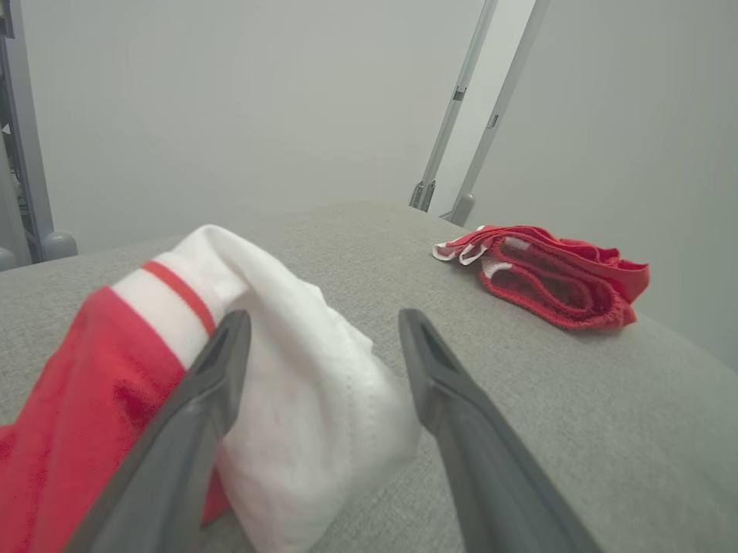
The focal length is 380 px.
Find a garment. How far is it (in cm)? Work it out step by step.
Location: (564, 277)
Edges: (528, 310), (549, 233)
Apparent span = √((549 − 528)² + (310 − 233)²) = 80 px
Real span ≈ 6.6 cm
Distance = focal length × real span / apparent span = 380 × 6.6 / 80 = 31.4 cm
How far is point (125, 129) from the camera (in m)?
0.498
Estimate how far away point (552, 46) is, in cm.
88.4
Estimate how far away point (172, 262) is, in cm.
11.3
